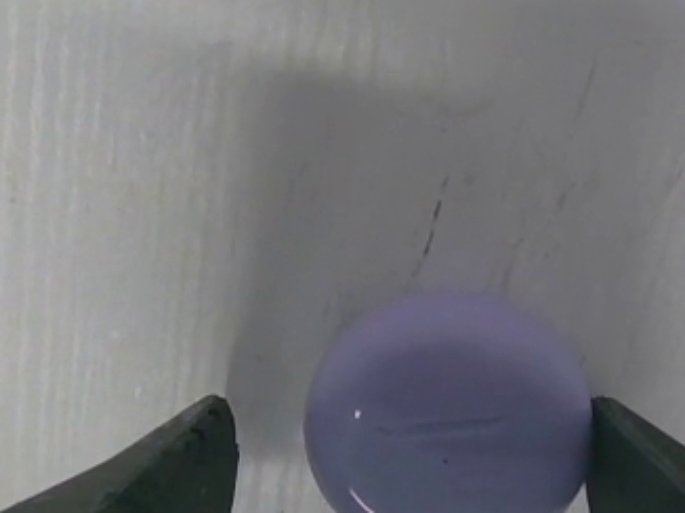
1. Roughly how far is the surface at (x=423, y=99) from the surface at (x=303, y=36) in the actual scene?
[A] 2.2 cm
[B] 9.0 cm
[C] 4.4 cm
A
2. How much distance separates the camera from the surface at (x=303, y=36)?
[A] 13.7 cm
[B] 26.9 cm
A
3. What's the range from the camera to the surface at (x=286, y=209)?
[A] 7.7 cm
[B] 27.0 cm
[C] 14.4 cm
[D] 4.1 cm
C
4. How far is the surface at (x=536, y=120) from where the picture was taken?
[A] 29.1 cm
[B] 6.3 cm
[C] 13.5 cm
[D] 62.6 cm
C
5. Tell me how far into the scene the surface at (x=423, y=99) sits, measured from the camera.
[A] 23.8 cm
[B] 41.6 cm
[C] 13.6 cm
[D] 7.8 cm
C
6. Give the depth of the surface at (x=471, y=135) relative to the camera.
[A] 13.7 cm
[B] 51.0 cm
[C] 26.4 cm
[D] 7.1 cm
A
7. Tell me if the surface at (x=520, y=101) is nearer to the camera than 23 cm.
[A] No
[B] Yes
B
